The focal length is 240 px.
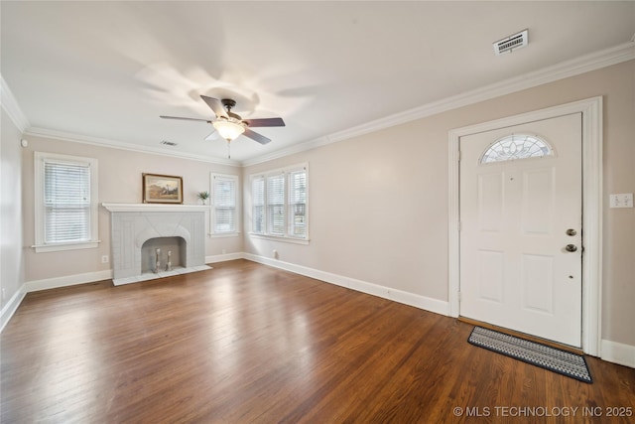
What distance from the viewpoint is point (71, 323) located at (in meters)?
2.75

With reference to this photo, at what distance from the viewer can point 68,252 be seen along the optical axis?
4.14 metres

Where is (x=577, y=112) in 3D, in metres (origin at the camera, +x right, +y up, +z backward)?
(2.39, 0.91, -2.20)

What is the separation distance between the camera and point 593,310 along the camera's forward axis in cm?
212

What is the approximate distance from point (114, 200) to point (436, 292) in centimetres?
574

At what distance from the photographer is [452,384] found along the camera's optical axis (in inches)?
71.0

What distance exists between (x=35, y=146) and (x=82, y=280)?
7.64 feet

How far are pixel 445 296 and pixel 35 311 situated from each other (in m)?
5.19

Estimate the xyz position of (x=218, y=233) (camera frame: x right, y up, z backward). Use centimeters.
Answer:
(-248, -55, -603)

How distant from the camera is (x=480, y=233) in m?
2.72

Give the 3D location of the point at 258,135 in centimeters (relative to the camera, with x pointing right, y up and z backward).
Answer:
(-78, 101, -318)

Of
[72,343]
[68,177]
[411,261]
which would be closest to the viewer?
[72,343]

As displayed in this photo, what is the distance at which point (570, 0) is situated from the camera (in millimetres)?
1556

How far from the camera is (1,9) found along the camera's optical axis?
1.56m

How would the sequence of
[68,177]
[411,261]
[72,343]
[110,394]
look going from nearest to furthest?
[110,394] < [72,343] < [411,261] < [68,177]

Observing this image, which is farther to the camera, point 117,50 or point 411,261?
point 411,261

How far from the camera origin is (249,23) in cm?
172

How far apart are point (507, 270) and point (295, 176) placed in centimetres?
375

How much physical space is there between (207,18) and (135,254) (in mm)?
4633

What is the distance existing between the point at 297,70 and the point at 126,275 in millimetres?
4867

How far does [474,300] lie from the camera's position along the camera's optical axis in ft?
9.09

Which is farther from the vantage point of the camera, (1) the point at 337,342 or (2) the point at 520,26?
(1) the point at 337,342

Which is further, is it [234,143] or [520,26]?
[234,143]
